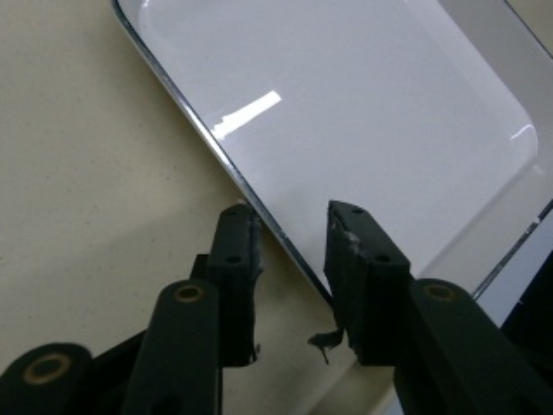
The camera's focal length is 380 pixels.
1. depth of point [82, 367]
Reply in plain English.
0.050 meters from the camera.
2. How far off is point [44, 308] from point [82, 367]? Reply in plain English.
It's about 0.095 meters.
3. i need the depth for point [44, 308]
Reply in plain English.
It's 0.127 meters away.
